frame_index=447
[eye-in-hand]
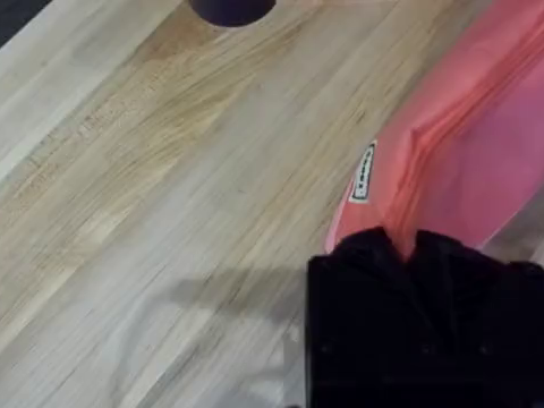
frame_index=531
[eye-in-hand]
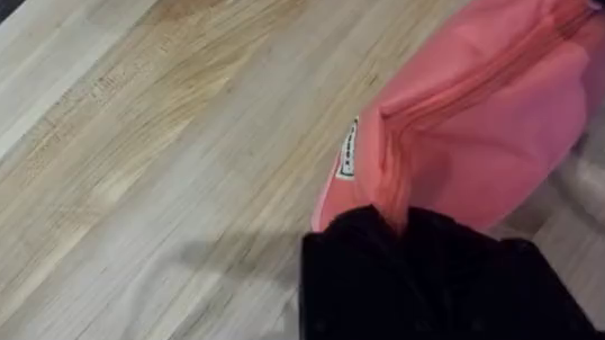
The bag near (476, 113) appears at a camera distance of 0.200 m.
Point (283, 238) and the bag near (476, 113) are 0.140 m apart.
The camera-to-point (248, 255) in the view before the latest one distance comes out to 0.277 m.
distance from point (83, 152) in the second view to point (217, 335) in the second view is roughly 0.161 m
